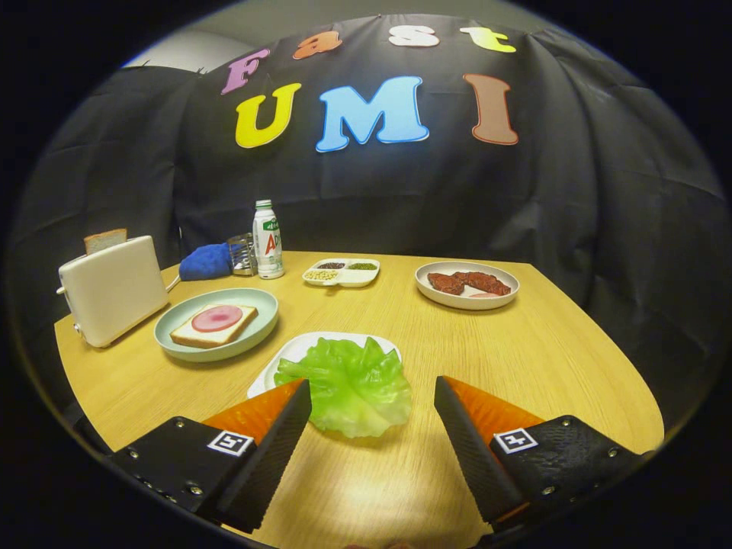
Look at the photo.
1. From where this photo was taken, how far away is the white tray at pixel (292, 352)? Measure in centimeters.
27.7 centimeters
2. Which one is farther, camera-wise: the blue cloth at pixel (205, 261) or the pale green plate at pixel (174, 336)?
the blue cloth
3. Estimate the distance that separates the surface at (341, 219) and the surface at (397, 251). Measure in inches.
8.0 inches
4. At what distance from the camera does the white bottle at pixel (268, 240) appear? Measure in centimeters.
54.1 centimeters
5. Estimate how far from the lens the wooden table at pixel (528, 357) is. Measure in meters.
0.244 meters
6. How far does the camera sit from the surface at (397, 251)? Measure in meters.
0.751 meters
